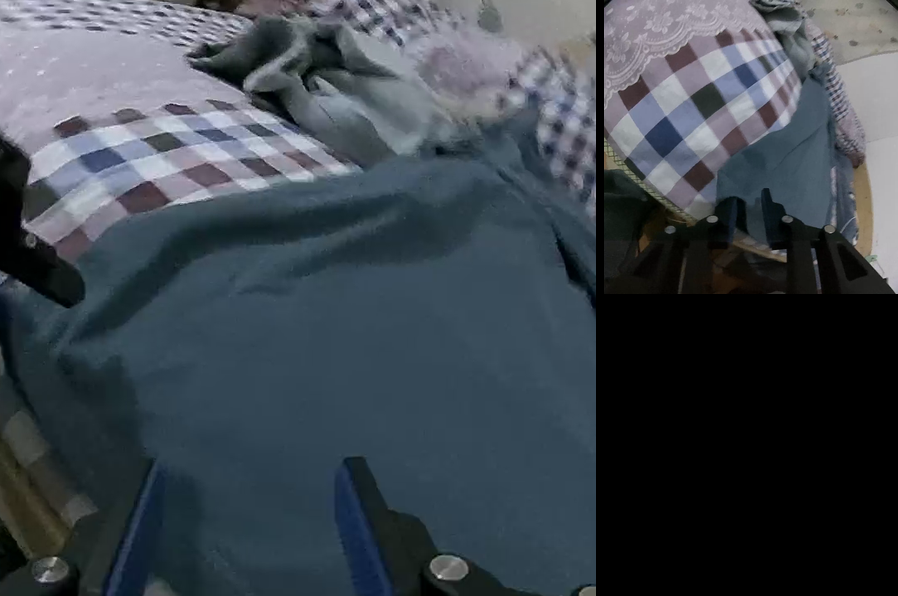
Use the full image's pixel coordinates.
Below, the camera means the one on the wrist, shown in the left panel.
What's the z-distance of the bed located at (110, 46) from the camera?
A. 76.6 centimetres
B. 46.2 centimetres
B

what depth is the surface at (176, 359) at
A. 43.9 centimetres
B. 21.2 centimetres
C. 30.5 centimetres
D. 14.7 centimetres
B

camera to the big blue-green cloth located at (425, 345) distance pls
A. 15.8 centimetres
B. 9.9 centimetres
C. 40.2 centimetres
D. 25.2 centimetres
D

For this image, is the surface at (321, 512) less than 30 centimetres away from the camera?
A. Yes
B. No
A

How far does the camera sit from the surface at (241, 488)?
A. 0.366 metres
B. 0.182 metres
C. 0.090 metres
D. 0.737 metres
B

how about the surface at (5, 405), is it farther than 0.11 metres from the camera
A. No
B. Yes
B

